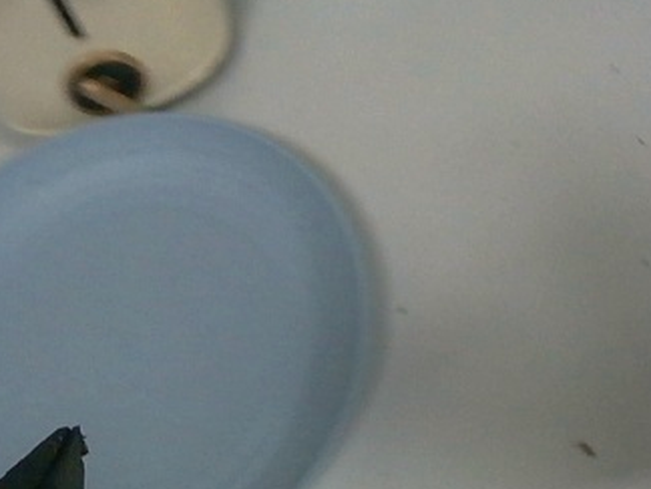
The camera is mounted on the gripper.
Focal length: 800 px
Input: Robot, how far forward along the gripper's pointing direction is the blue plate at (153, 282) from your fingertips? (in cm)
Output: 24.1 centimeters
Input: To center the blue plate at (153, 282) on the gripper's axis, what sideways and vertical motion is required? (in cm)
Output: left by 8.3 centimeters and down by 12.9 centimeters
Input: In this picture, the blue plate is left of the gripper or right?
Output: left
